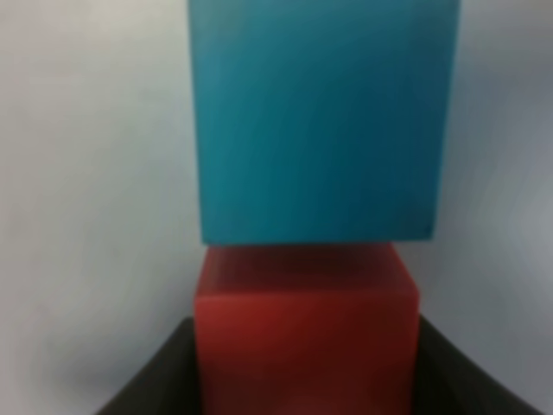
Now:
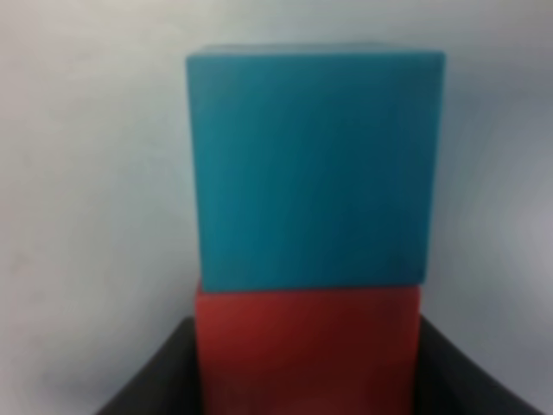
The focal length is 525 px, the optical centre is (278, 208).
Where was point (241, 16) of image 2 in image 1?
out of view
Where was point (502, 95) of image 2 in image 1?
[511, 30]
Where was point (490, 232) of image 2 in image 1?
[501, 179]
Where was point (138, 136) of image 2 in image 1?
[131, 85]
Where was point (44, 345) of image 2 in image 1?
[45, 304]
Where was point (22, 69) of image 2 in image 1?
[10, 18]
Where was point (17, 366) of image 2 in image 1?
[19, 326]
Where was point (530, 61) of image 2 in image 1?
out of view
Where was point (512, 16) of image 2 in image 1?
out of view
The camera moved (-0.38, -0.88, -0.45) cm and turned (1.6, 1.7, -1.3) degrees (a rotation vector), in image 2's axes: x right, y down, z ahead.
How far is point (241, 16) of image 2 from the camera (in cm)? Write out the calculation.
Same point in image 1: out of view, so can't triangulate
Depth by eye ≈ 12.3 cm
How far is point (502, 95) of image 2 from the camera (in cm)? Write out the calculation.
Same point in image 1: (511, 30)
Lens distortion: small
With the camera's turn undone = (511, 30) rotated by (-1.6, -1.7, 1.3) degrees = (494, 53)
Disparity in y = 53 - 95 = -42 px
Pixels from centre = 53 - 208 = -155 px
Depth = (focal length × move down - pixels from centre × move ahead) / disparity = (525 × (-0.88) - (-155) × (-0.45)) / (-42) = (-462 - 69.75) / (-42) = -531.75 / (-42) = 12.7 cm
